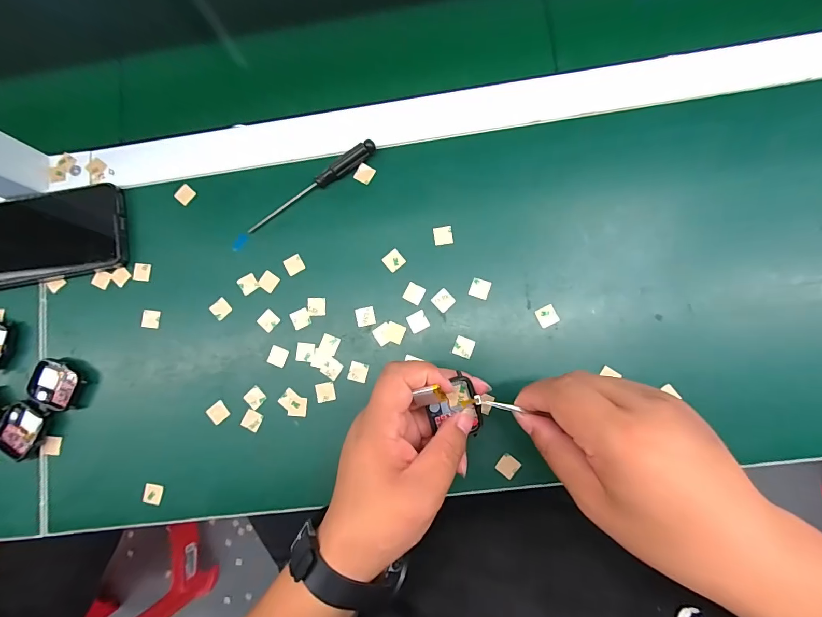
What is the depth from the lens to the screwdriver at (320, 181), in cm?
33.1
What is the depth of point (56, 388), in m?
0.324
